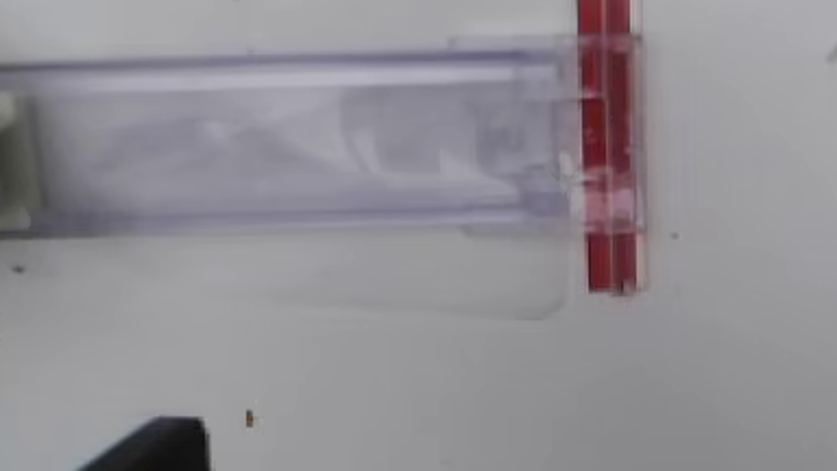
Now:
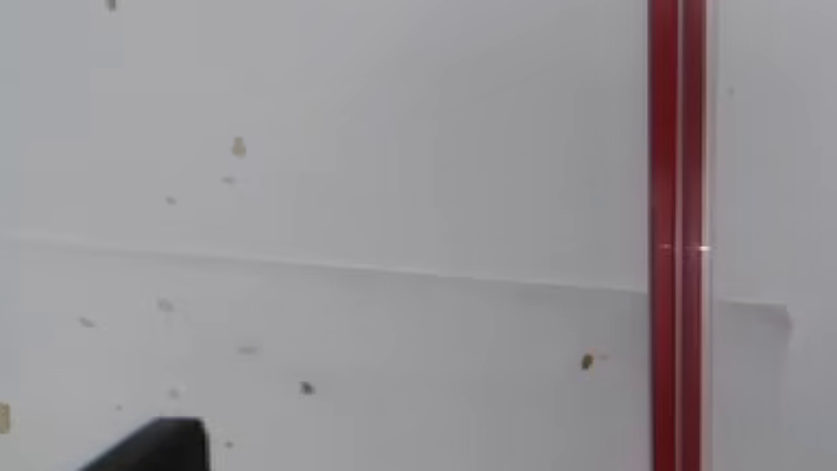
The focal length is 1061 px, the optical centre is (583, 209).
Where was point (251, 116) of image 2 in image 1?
out of view
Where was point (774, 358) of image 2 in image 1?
out of view
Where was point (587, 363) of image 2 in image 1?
out of view
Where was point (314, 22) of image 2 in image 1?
out of view
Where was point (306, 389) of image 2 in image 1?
out of view
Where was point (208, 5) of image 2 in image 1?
out of view
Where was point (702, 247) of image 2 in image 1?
out of view
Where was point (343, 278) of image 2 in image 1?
out of view
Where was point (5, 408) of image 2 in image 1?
out of view
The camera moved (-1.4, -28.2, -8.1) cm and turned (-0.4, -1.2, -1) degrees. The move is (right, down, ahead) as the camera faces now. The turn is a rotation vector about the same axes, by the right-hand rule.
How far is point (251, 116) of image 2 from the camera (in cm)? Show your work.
Match in image 1: out of view, so can't triangulate
Depth by eye ≈ 20.3 cm
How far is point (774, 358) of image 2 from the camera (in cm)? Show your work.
Match in image 1: out of view, so can't triangulate
Depth by eye ≈ 21.7 cm
